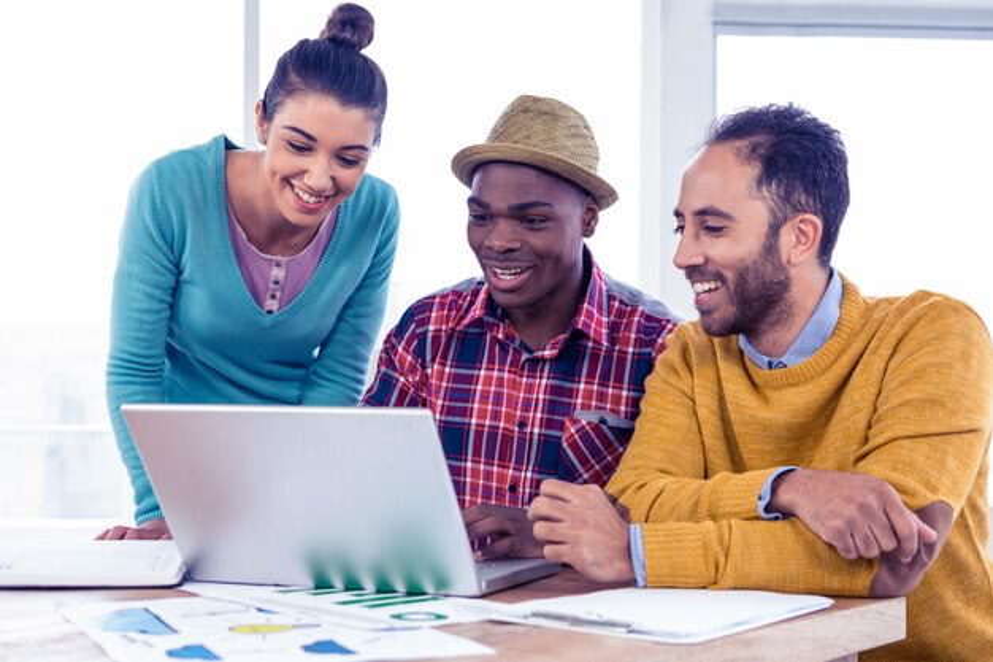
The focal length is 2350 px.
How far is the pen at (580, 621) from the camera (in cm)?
208.6
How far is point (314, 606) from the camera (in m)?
2.157
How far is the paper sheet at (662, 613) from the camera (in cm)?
212.1
